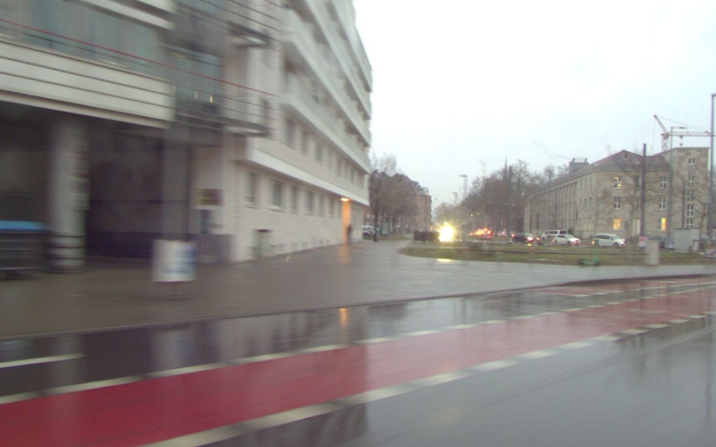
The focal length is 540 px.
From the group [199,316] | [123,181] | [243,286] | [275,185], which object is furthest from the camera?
[275,185]

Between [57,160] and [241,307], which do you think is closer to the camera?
[241,307]

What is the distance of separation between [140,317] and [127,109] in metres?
8.36

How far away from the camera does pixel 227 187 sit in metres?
20.3

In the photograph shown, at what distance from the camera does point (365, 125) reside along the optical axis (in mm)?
50289

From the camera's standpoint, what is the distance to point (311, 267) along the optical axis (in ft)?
62.0

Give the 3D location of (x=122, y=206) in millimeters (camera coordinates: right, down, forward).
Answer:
(-9516, -657, 21264)

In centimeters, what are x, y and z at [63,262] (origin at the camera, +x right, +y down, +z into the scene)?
(-819, 105, 1454)

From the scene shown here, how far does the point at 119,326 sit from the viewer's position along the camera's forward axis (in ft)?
27.9

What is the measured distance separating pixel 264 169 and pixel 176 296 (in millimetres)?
13257

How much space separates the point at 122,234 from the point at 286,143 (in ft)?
28.2

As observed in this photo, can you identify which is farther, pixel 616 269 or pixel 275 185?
pixel 275 185

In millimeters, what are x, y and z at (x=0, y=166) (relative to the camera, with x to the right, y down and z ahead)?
(-15599, -2414, 22654)

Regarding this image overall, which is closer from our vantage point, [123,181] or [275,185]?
[123,181]

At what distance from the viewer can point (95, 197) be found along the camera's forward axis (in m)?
21.6

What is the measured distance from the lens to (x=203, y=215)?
20.5 metres

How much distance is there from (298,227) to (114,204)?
11196mm

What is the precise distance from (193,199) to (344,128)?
928 inches

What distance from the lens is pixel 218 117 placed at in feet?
60.4

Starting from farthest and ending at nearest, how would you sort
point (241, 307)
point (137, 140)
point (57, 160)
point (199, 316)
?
point (137, 140), point (57, 160), point (241, 307), point (199, 316)

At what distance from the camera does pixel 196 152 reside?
2052cm

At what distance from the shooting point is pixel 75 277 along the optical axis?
1365 centimetres

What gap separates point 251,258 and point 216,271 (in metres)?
5.48
